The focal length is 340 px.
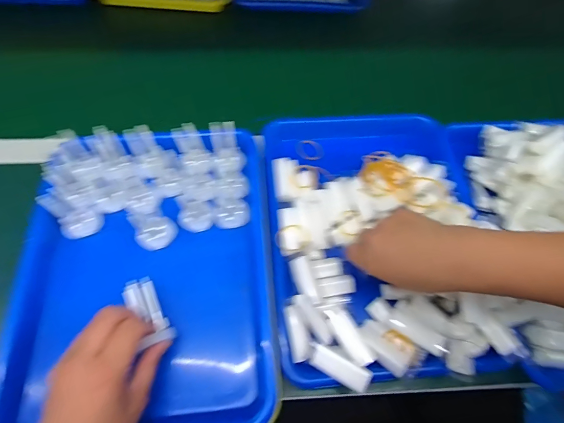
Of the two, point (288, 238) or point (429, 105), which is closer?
point (288, 238)

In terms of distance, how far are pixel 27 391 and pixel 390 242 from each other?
0.362m

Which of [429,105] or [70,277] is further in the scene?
[429,105]

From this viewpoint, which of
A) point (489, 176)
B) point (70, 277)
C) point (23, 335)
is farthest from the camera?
point (489, 176)

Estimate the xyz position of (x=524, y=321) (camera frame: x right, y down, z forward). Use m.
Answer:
(0.245, 0.112, 0.346)

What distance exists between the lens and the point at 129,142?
1.277 feet

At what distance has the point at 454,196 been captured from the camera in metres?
0.417

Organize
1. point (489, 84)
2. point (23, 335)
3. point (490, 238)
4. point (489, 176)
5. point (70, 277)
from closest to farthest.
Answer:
point (490, 238)
point (23, 335)
point (70, 277)
point (489, 176)
point (489, 84)

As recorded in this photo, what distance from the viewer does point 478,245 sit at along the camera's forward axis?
0.286 metres

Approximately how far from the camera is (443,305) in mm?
375

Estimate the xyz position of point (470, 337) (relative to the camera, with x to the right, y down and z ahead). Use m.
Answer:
(0.183, 0.123, 0.334)

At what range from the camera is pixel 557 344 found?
1.120ft

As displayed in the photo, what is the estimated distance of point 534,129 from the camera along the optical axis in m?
0.462

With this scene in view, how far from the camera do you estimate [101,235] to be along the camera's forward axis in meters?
0.390

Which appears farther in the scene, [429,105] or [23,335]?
[429,105]

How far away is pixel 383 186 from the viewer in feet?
1.300

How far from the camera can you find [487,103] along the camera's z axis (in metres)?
1.514

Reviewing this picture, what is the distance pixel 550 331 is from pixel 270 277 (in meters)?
0.287

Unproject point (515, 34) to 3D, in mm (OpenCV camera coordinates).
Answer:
(845, -641, 1241)

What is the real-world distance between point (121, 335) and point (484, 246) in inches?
11.86

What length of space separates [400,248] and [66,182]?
356 millimetres

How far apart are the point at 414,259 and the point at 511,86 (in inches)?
56.19

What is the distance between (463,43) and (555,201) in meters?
1.415
